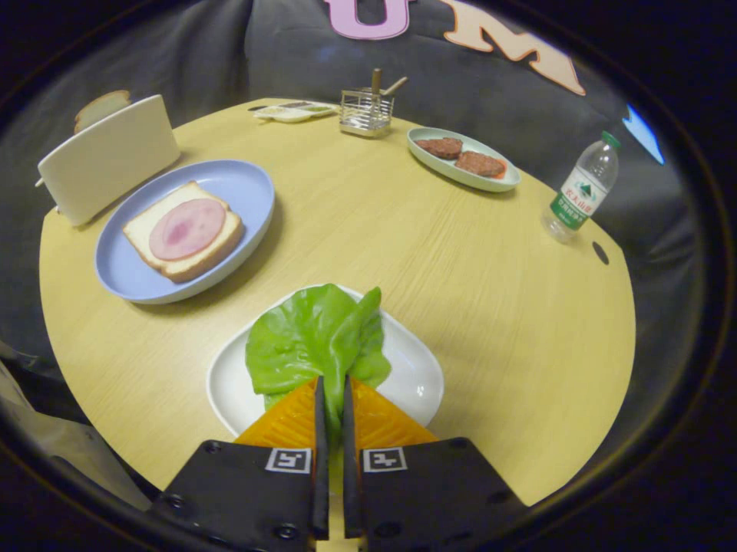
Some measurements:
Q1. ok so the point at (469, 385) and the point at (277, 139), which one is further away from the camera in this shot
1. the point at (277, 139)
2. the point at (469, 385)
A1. 1. the point at (277, 139)

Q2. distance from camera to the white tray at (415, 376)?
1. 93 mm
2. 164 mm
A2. 2. 164 mm

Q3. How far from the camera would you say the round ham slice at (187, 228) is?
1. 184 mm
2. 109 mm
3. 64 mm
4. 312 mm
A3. 1. 184 mm

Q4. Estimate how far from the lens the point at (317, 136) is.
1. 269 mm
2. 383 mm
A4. 2. 383 mm

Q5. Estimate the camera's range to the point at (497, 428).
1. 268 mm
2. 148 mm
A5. 2. 148 mm

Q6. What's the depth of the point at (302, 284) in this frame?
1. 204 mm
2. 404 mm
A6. 1. 204 mm

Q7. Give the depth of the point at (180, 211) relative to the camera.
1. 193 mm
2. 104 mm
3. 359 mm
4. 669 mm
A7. 1. 193 mm

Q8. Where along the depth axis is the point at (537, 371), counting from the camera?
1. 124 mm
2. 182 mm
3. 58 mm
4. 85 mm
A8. 2. 182 mm

